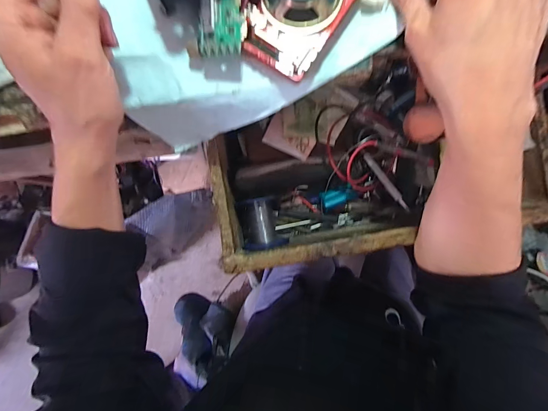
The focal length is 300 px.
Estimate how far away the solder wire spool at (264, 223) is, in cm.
42.8
